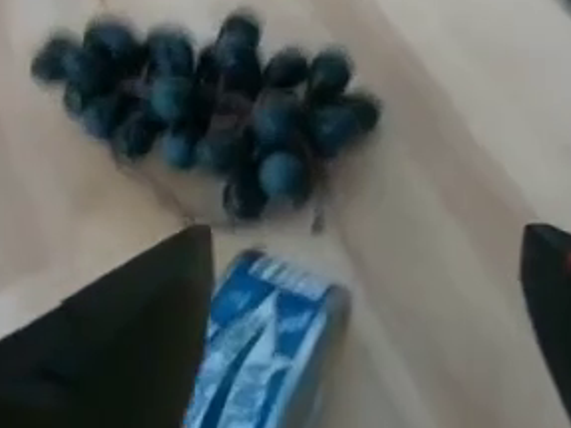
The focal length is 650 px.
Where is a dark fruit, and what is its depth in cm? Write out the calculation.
Location: (331, 66)
Edge pixels: (329, 48), (329, 98)
Size in the image = 98 - 48 = 50 px
Physical size ≈ 2.0 cm
Distance = focal length × physical size / size in the image = 650 × 2.0 / 50 = 26.0 cm
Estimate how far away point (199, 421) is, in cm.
15.4
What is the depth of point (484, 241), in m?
0.246
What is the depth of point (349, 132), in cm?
24.1
